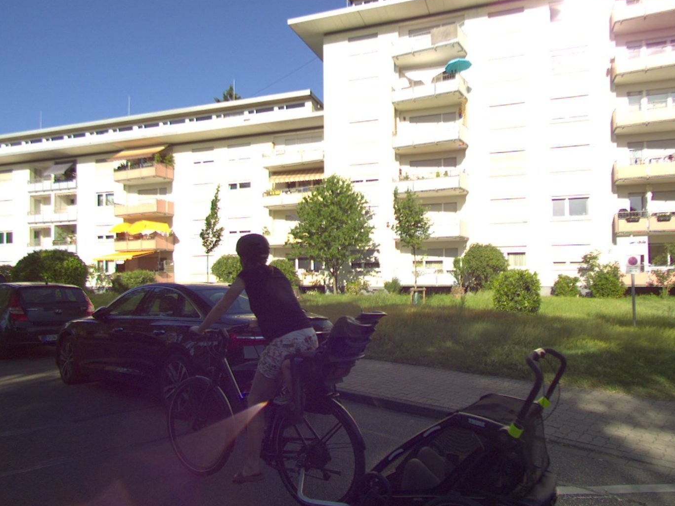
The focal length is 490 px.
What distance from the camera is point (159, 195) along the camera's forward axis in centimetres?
4083

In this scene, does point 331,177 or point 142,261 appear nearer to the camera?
point 331,177

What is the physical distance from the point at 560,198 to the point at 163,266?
29908 millimetres

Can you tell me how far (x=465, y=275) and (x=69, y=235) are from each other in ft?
121

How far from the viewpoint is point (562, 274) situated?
27.8 metres

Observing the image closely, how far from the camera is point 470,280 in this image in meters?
28.6

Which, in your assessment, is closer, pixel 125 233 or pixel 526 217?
pixel 526 217

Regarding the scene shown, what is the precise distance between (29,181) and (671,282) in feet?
165

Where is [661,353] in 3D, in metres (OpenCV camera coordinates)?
(5.22, 1.56, 7.78)

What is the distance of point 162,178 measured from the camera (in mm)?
38912

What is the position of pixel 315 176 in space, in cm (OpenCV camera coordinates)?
(-156, -537, 3581)

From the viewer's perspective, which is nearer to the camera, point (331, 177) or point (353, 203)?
point (353, 203)

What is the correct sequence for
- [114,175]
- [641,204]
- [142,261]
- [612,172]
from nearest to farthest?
[612,172] → [641,204] → [142,261] → [114,175]

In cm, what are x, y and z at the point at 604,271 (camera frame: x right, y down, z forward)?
(1379, 95, 2513)

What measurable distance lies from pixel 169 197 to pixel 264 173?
9.70 m

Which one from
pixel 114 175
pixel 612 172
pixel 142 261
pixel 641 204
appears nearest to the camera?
pixel 612 172

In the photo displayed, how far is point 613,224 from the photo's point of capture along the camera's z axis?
26932mm

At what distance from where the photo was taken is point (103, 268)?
123ft

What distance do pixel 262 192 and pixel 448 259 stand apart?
1487 centimetres

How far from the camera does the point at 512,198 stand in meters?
28.9

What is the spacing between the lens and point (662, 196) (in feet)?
87.2

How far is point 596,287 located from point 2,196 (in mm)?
50057

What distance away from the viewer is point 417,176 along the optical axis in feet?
103
